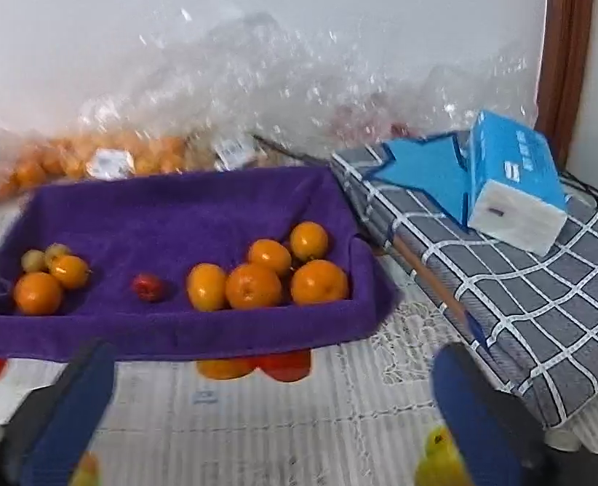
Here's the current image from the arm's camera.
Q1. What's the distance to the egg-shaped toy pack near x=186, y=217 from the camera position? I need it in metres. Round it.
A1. Not in the image.

Q2. Find a blue tissue pack. Give the pixel, then the depth in metres.
A2. x=513, y=181, 0.36 meters

Q3. Report the depth value at the surface at x=392, y=41. I need it in metres. Round it.
A3. Approx. 0.56 meters.

